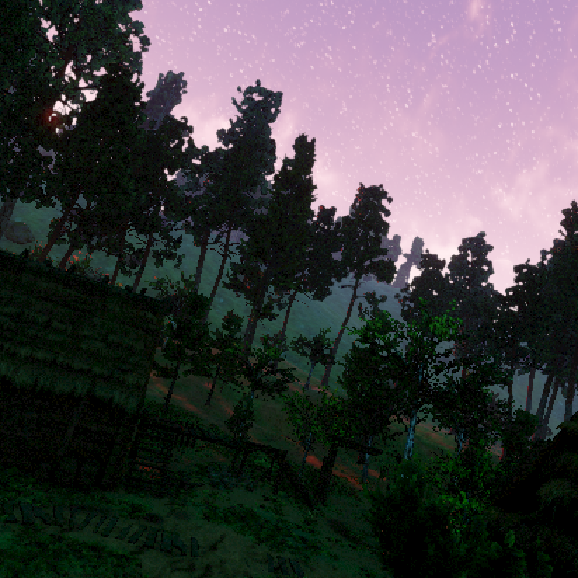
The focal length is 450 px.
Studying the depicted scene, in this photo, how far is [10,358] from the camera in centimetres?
1797

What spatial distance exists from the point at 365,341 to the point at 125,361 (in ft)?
70.2

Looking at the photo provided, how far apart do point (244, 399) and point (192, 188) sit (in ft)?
162

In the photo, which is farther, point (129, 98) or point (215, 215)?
point (215, 215)

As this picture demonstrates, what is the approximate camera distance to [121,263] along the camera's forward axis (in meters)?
47.5

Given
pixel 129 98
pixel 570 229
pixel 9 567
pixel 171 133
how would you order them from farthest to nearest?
pixel 570 229 > pixel 171 133 > pixel 129 98 > pixel 9 567

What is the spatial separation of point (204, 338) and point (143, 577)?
21.6m

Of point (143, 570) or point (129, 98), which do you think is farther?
point (129, 98)

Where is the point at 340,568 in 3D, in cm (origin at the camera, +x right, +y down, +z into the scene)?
(183, 1000, 1798)

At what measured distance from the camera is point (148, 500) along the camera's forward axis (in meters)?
19.2

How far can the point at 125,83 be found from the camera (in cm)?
4488

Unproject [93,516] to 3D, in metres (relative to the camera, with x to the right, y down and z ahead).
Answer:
(-6.50, 7.38, 15.93)

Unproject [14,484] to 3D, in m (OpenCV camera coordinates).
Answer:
(-9.55, 6.64, 16.51)

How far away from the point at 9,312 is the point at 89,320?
321cm

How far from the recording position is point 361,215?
64.5 metres

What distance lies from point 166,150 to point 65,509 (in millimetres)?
45526

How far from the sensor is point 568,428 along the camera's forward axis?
7.51 m

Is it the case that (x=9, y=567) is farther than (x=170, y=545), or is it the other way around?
(x=170, y=545)

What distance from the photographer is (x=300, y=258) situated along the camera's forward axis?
62.5 meters

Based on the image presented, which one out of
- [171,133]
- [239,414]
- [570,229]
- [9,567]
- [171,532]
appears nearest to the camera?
[9,567]

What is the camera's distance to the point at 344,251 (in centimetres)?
6591

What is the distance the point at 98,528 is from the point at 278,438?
1064 inches

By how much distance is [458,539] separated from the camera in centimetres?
280
